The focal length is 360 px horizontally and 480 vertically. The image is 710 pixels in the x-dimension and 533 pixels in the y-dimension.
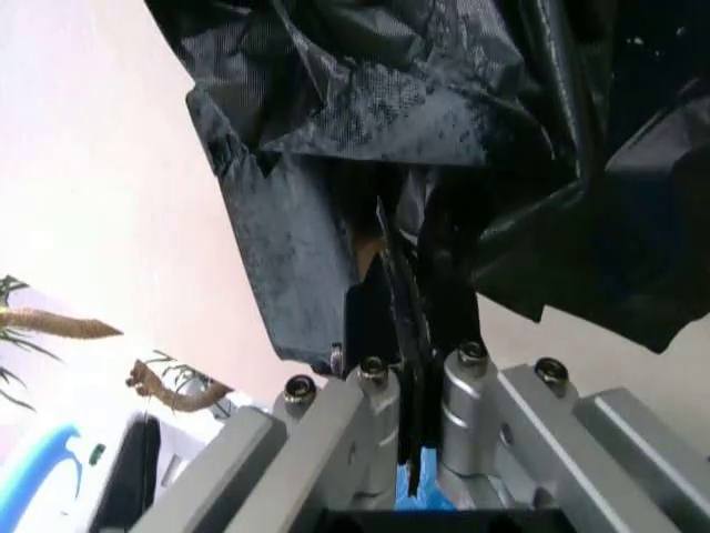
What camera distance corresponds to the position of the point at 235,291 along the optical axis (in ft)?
1.586

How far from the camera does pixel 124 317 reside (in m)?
0.571
